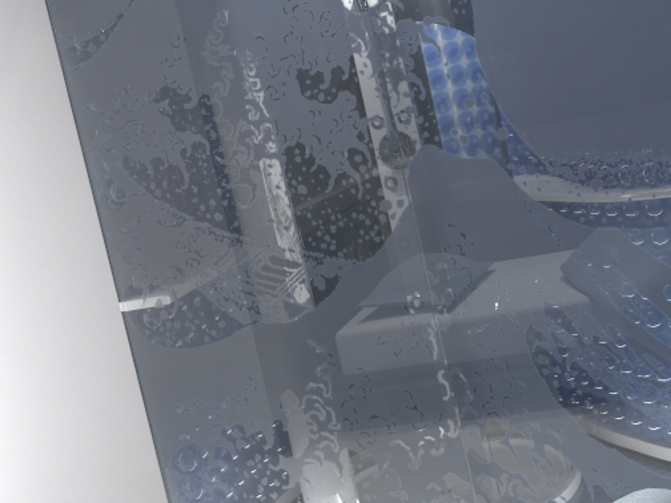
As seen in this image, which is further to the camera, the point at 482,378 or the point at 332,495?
the point at 332,495

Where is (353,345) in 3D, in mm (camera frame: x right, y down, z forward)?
(58, 287, 3677)

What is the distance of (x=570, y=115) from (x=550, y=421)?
92cm

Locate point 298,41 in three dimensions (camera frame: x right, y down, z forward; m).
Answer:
(-0.11, -0.63, 3.52)

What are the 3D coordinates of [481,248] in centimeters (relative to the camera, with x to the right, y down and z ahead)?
(43, -1, 346)

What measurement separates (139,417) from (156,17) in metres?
1.31

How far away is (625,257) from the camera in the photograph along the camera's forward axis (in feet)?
10.9

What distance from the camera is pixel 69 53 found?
3.76 metres

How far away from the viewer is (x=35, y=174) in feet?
12.9

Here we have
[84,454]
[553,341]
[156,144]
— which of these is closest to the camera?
[553,341]

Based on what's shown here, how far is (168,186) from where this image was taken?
12.3ft

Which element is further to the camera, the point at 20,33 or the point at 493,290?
the point at 20,33

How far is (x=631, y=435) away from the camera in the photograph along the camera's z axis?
344 centimetres

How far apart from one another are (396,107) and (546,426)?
3.44 feet

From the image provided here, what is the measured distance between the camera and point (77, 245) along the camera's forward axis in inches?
155

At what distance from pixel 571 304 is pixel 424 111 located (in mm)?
708

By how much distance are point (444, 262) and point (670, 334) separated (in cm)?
69

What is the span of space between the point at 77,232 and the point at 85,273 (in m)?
0.14

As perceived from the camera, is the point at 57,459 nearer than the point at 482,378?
No

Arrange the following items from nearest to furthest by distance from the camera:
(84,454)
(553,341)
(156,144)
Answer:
(553,341)
(156,144)
(84,454)

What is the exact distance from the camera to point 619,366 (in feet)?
11.2

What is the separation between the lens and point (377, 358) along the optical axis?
3.66 meters

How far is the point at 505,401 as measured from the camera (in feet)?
11.6
